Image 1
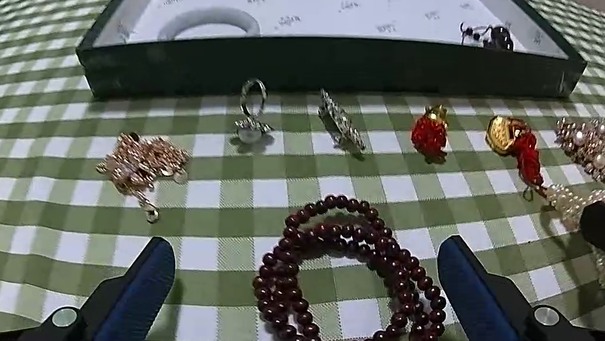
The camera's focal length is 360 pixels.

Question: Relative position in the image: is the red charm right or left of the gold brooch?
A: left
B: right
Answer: B

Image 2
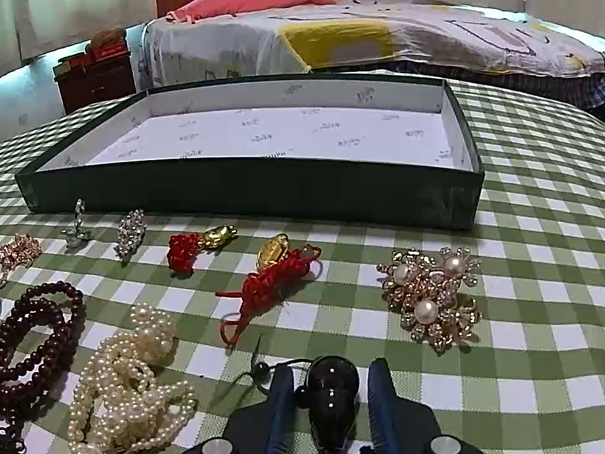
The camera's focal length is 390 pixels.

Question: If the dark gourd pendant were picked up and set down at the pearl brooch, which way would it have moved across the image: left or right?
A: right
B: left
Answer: A

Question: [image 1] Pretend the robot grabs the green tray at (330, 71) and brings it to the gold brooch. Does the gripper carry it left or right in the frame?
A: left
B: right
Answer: A

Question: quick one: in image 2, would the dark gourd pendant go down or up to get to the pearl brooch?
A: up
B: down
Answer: A

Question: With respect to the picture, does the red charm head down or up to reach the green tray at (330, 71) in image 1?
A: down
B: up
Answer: B

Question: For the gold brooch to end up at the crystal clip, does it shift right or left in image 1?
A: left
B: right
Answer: B

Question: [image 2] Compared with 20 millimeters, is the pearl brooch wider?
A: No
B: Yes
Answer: B

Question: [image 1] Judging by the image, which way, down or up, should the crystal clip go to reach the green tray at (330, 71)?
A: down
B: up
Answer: B

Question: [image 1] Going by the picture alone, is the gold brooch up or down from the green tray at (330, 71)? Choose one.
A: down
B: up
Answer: A

